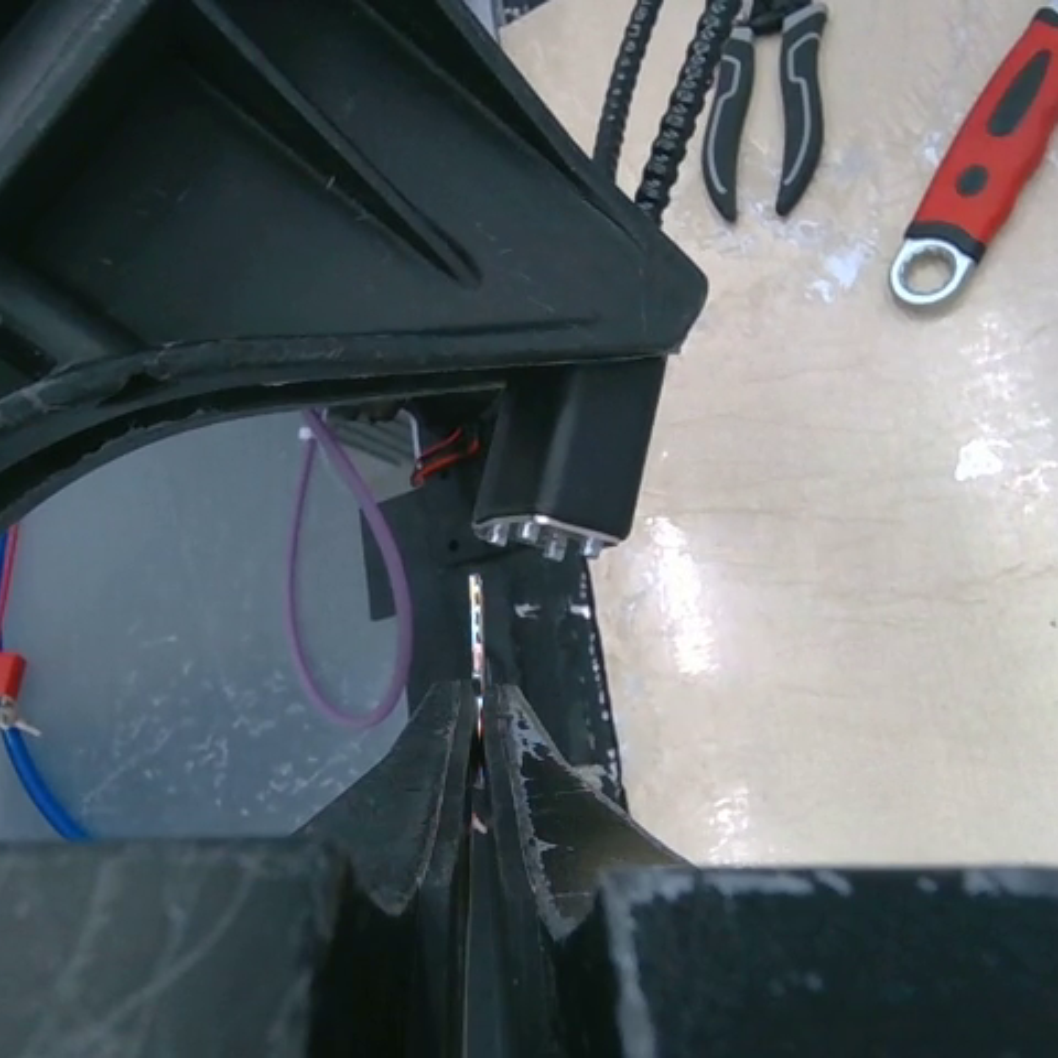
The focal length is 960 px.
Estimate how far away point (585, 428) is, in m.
0.139
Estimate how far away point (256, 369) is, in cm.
11.5
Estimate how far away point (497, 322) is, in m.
0.128
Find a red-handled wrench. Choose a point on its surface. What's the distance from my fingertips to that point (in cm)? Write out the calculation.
Where the fingertips would meet: pixel (481, 711), depth ≈ 14.8 cm
Red-handled wrench: pixel (1003, 133), depth ≈ 39.6 cm
Forward = object depth - fingertip depth = 39.6 - 14.8 = 24.8 cm
Right of the fingertips ≈ 21.5 cm
Down from the fingertips ≈ -19.7 cm
Distance = sqrt(forward^2 + right^2 + down^2) = sqrt(24.8^2 + 21.5^2 + (-19.7)^2) = 38.3 cm
